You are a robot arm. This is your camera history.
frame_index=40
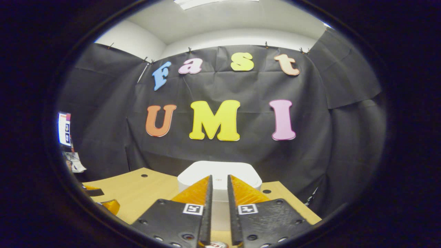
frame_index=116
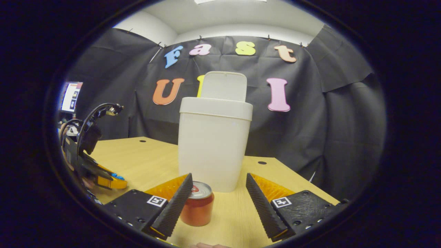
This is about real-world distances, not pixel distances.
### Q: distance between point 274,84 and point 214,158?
75.5 cm

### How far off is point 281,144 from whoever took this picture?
72.2 cm

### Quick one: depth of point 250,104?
27.8 cm

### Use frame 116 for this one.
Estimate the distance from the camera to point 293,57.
65.5 cm

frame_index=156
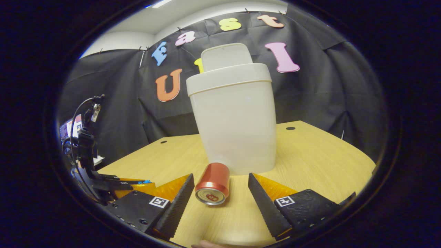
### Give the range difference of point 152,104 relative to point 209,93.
70.1 cm

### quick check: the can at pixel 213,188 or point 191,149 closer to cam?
the can at pixel 213,188

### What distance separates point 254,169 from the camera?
27.9 cm

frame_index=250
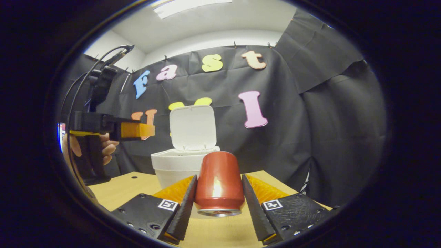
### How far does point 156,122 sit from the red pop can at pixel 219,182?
89.8 cm

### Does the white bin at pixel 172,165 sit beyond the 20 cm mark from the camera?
yes

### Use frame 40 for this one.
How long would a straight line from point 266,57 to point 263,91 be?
43.3 cm

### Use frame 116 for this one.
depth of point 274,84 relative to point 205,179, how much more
42.2 cm

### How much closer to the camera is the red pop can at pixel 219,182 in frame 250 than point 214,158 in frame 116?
16.9 cm

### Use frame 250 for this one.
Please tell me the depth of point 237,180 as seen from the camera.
12.0 cm

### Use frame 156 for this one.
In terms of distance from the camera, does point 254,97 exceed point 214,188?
yes

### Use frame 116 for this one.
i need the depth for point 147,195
6.3 cm

